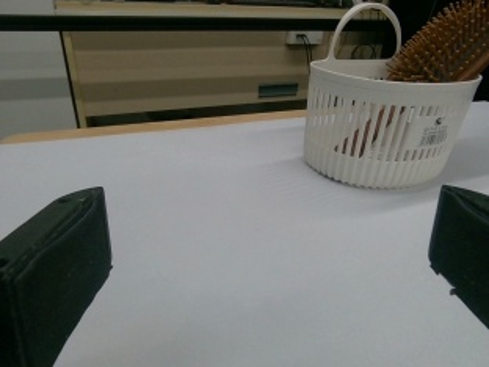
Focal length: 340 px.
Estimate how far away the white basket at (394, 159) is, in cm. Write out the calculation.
Actual span: about 14.5 cm
Edge pixels: (311, 71), (456, 134)
Span in pixels = sqrt((456 - 311)^2 + (134 - 71)^2) = 158 px
Depth = focal length * actual span / span in pixels = 340 * 14.5 / 158 = 31.2 cm
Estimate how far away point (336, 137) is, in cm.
31.4
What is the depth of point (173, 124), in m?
0.510
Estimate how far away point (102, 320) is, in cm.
18.2
